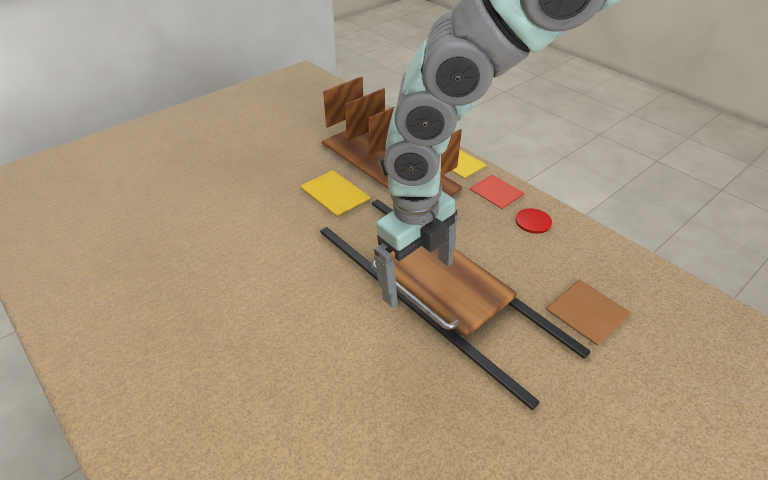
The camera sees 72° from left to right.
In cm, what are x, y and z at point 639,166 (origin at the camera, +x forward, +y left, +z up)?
(244.8, -117.5, 33.8)

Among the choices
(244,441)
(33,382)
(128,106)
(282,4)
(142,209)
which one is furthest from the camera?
(282,4)

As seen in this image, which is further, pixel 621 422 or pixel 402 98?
pixel 621 422

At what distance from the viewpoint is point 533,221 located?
1.045 metres

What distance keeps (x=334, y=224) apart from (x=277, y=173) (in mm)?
218

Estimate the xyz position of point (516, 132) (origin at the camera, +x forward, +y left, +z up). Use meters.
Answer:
(2.659, -0.662, 0.537)

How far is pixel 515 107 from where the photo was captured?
111.96 inches

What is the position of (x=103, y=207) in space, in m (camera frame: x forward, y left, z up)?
(1.080, 0.569, 0.066)

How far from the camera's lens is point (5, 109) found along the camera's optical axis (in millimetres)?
1747

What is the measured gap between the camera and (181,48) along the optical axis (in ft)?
6.672

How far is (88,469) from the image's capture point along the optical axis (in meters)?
0.690

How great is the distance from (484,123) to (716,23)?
1250 mm

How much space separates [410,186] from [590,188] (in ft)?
6.147

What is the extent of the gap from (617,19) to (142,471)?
324.6 centimetres

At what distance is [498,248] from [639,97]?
2411 mm

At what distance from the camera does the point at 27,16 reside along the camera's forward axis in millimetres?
1657

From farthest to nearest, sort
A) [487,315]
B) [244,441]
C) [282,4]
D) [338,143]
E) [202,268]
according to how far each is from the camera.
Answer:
[282,4]
[338,143]
[202,268]
[487,315]
[244,441]

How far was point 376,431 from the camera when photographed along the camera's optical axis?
0.730 meters

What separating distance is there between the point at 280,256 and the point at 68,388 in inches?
15.17

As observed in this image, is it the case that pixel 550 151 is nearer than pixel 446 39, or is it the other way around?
pixel 446 39

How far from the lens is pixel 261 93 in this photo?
1.438m

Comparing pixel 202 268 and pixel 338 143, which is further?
pixel 338 143

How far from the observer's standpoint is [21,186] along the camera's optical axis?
112.9 centimetres
